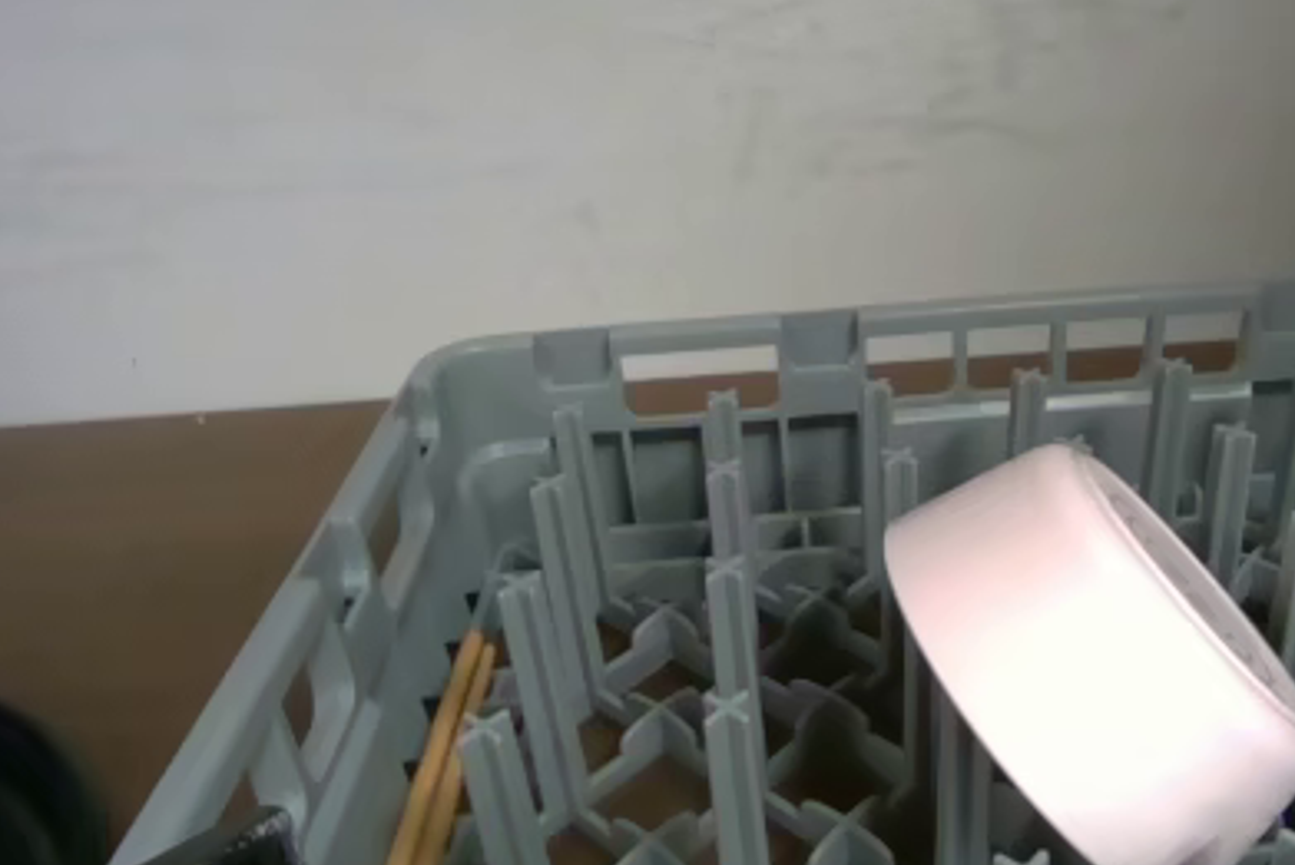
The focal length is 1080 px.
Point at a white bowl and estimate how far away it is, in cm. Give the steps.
Location: (1121, 687)
Edge pixels: (959, 492), (1248, 846)
Size in the image = √((1248 - 959)² + (846 - 492)²) = 457 px
Actual size ≈ 9.9 cm
Depth = focal length × actual size / size in the image = 1080 × 9.9 / 457 = 23.4 cm
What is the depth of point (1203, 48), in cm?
56.9
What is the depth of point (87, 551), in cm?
49.2
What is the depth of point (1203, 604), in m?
0.260
